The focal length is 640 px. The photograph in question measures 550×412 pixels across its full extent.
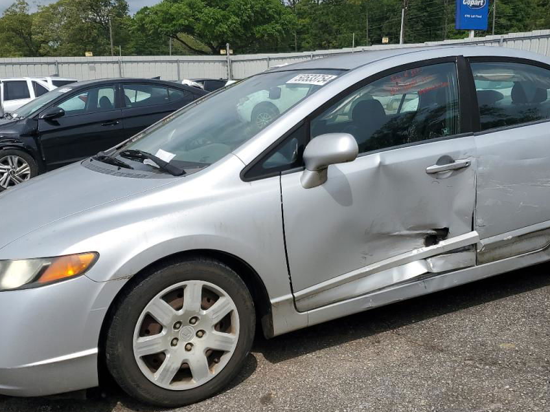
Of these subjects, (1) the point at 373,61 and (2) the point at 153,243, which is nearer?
(2) the point at 153,243

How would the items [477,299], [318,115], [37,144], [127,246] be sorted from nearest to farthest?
1. [127,246]
2. [318,115]
3. [477,299]
4. [37,144]

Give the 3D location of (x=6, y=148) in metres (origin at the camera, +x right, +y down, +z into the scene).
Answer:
(-3.67, -0.78, 8.92)

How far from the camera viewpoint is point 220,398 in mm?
3108

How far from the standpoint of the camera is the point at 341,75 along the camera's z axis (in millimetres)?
3591

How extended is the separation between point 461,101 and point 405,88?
384 mm

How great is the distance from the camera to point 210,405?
9.99 feet

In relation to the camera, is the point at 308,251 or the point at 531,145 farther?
the point at 531,145

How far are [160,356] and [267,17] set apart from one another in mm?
77035

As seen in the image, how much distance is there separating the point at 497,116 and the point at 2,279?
9.47 ft

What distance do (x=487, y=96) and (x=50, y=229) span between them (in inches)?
103

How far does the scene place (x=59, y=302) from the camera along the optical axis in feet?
8.96

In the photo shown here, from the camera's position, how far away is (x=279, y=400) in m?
3.06

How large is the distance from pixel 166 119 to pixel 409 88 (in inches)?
66.2

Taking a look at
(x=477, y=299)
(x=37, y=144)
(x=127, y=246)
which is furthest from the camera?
(x=37, y=144)

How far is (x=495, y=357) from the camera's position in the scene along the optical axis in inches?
133

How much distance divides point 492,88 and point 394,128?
2.63 ft

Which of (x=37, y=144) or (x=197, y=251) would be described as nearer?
(x=197, y=251)

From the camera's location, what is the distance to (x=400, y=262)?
3.51 meters

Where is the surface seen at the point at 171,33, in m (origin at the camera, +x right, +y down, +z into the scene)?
(-11.81, -19.74, 74.46)

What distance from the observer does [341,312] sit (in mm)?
3397

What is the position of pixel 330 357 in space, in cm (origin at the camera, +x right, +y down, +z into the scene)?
(30, 84, 350)

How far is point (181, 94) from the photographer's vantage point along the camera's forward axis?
10106mm
